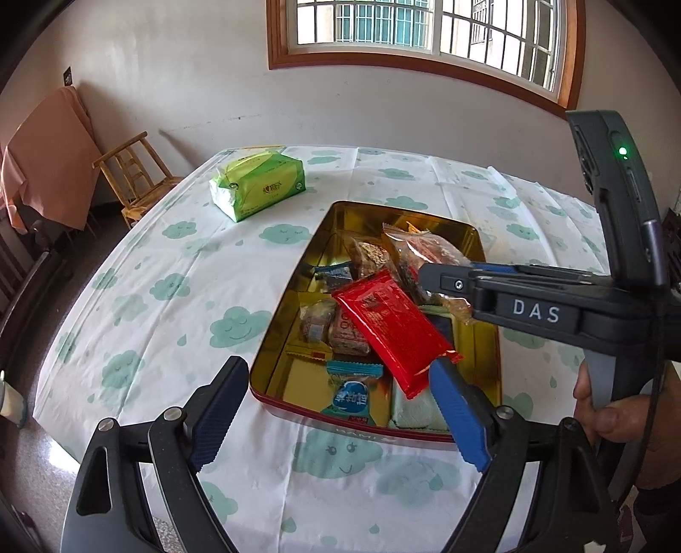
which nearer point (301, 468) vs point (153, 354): point (301, 468)
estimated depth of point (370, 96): 37.3 in
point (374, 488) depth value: 5.9 in
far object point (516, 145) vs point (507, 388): point (516, 145)
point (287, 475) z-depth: 6.1 in
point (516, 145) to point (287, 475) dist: 58.6 in
